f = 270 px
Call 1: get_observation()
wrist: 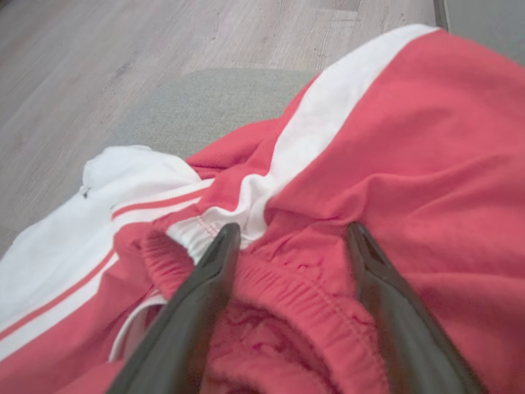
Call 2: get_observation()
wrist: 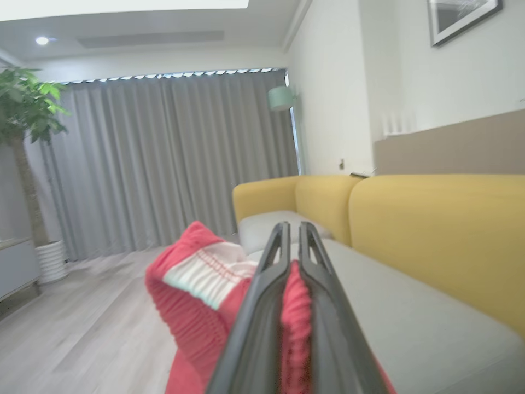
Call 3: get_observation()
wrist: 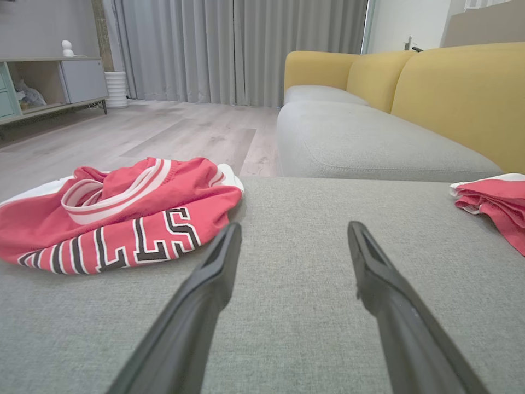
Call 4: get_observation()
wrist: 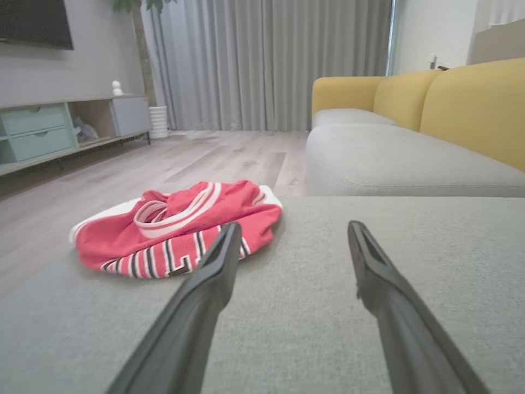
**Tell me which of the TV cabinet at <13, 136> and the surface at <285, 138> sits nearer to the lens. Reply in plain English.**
For the TV cabinet at <13, 136> versus the surface at <285, 138>, closer to the camera is the TV cabinet at <13, 136>.

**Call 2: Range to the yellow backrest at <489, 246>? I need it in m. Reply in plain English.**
From the lens, the yellow backrest at <489, 246> is about 0.647m away.

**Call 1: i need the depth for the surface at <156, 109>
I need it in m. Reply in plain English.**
The depth at the surface at <156, 109> is 0.251m.

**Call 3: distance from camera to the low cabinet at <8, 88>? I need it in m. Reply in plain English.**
Along the camera's viewing axis, the low cabinet at <8, 88> is 1.756m out.

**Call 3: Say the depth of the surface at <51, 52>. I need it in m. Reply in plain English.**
Along the camera's viewing axis, the surface at <51, 52> is 2.454m out.

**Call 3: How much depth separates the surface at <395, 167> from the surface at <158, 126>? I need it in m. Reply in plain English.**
The difference in camera distance, the surface at <158, 126> minus the surface at <395, 167>, is 1.750m.

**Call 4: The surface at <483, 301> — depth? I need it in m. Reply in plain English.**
Measured from the camera, the surface at <483, 301> is 0.204m away.

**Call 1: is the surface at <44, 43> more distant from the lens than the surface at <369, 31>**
Yes

